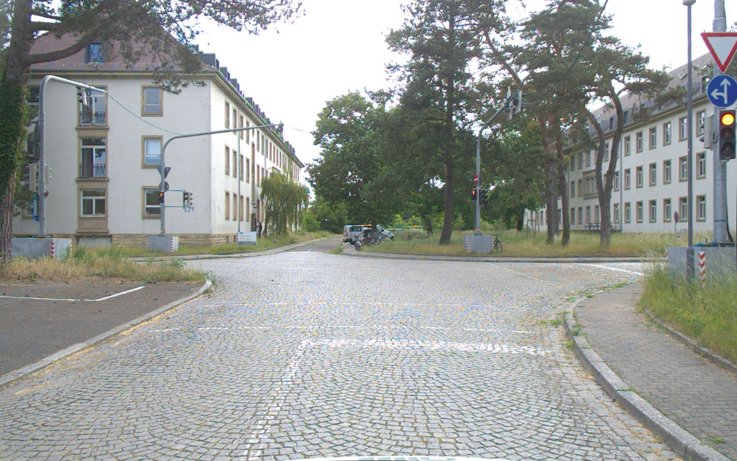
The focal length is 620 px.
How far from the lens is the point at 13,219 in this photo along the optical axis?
18.0 metres

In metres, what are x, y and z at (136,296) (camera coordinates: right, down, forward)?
(-5.19, 1.45, 13.53)

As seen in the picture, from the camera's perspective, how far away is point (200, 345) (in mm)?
8121

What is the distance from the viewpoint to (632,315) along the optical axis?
34.5ft

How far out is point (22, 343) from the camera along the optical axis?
27.0ft

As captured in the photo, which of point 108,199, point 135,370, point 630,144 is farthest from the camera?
point 630,144

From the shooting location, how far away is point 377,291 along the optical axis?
48.3ft

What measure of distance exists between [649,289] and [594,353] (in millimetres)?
4970

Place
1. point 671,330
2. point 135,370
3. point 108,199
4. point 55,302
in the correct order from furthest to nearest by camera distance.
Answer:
point 108,199
point 55,302
point 671,330
point 135,370

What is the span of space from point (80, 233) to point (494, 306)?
39.4 m

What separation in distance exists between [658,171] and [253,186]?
4017cm

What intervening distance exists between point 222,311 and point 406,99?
28356 mm

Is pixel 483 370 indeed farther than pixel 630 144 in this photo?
No

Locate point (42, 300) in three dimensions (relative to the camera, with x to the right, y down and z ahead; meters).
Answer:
(-6.67, 1.42, 12.44)

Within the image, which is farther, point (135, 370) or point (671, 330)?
point (671, 330)

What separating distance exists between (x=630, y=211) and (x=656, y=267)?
5973 cm

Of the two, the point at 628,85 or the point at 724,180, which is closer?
the point at 628,85

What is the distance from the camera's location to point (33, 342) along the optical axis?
829cm

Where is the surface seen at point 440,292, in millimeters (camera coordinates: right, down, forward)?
(1560, 1494, 14698)

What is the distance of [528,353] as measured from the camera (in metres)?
7.90

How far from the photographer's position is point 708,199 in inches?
2058

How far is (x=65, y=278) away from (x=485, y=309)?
11.2 m

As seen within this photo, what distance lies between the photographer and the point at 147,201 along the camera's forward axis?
47232mm
